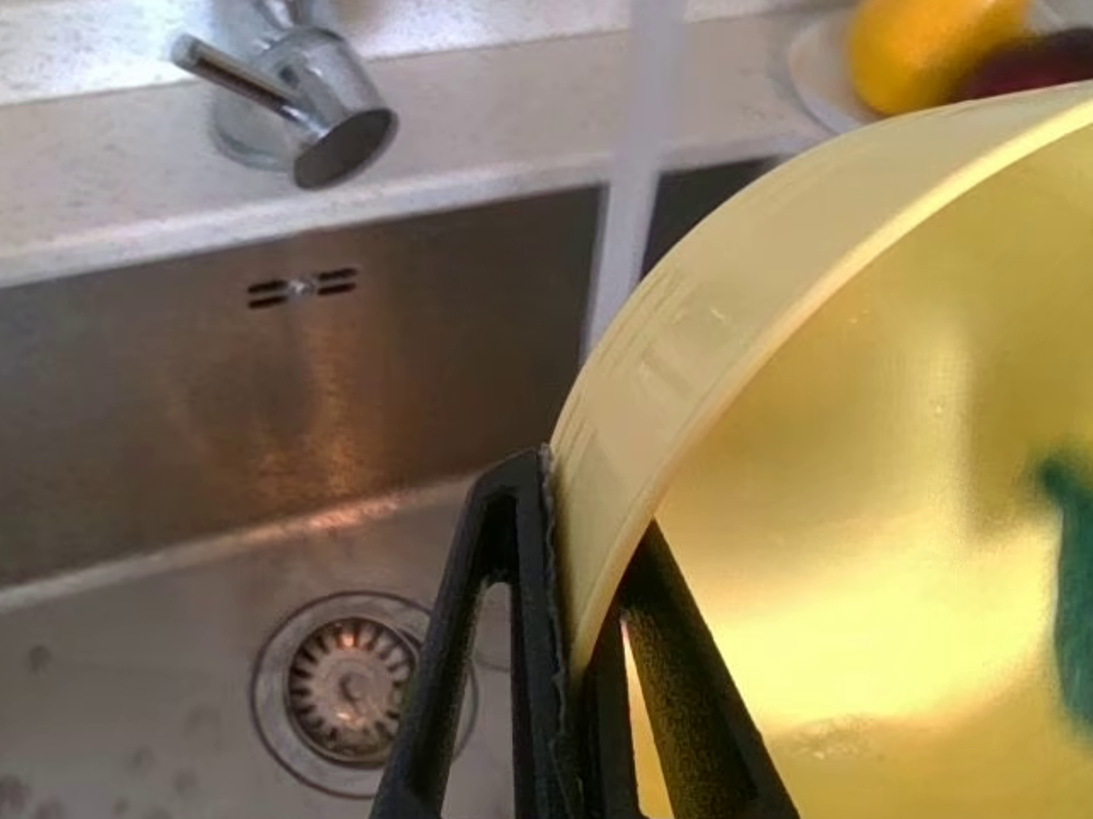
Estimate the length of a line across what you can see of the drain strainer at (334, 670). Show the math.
Physical size ≈ 9.9 cm
Edges: (303, 778), (356, 594)
Size in pixels = √((356 − 303)² + (778 − 594)²) = 191 px
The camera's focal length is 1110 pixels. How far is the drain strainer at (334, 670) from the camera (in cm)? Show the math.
Depth = focal length × physical size ÷ size in pixels = 1110 × 9.9 ÷ 191 = 57.5 cm
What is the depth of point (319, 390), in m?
0.521
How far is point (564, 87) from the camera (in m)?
0.506
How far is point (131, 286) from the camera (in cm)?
43.4
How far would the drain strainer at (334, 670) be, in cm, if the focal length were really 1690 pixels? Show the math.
Depth = focal length × physical size ÷ size in pixels = 1690 × 9.9 ÷ 191 = 87.6 cm
